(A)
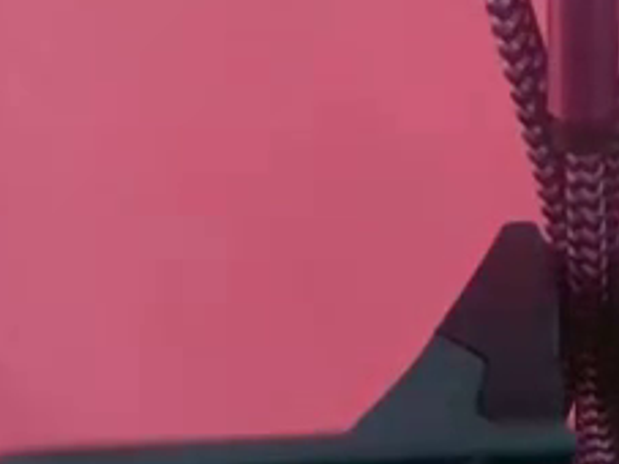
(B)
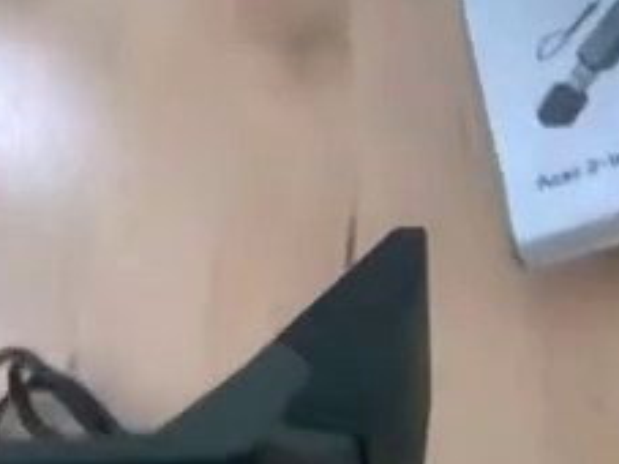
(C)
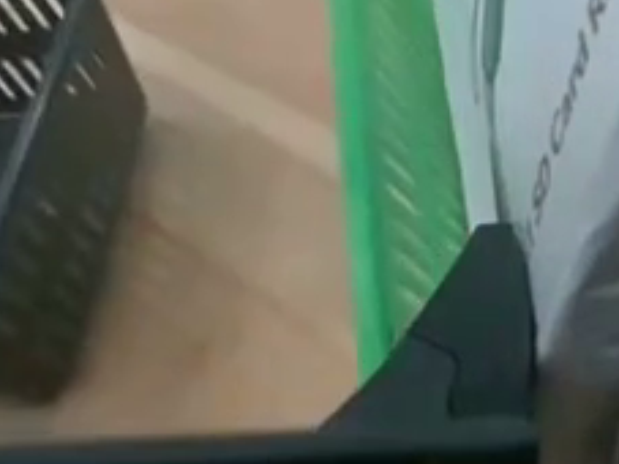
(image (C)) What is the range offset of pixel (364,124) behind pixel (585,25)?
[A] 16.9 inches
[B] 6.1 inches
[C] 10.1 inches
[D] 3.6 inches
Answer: D
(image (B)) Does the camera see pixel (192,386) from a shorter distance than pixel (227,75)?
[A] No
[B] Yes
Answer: B
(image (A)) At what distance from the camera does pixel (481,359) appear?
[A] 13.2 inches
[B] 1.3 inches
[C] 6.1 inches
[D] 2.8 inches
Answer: D
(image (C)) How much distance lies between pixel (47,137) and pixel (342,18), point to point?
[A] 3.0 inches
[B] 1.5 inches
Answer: A
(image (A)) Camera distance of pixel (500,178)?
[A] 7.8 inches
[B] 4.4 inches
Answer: A
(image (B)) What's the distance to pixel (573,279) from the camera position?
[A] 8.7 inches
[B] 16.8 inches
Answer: A
